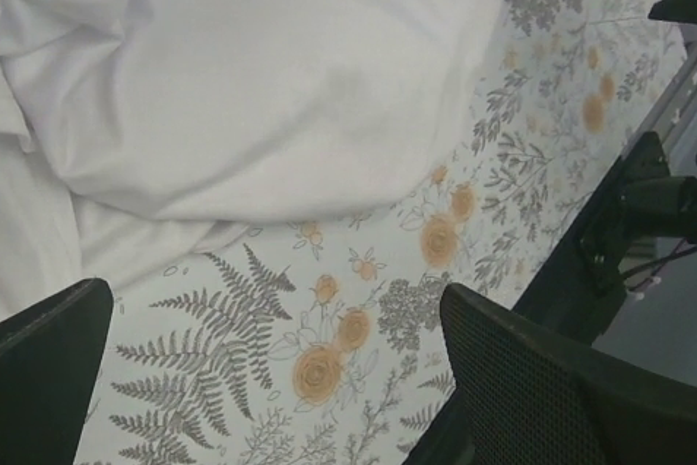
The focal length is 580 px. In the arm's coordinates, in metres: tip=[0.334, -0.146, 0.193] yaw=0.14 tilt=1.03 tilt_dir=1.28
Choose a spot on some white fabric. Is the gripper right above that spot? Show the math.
White fabric: pixel (176, 51)
Spot straight below the gripper: (82, 262)
Gap right in the picture ≈ 0.041 m
Gap up in the picture ≈ 0.110 m
Picture right, in the arm's axes = (cos(yaw), sin(yaw)) = (cos(0.14), sin(0.14)) = (0.990, 0.140)
Picture up, in the arm's axes = (-sin(yaw), cos(yaw)) = (-0.140, 0.990)
Move = gap right × picture right + gap up × picture up = 0.041 × (0.990, 0.140) + 0.110 × (-0.140, 0.990) = (0.025, 0.115) m
Goal = tip + move = (0.334, -0.146) + (0.025, 0.115) = (0.359, -0.031) m
Length of the move = √(0.025² + 0.115²) = 0.118 m
Lined up (within 0.02 m)? 0.118 ≥ 0.02, so no
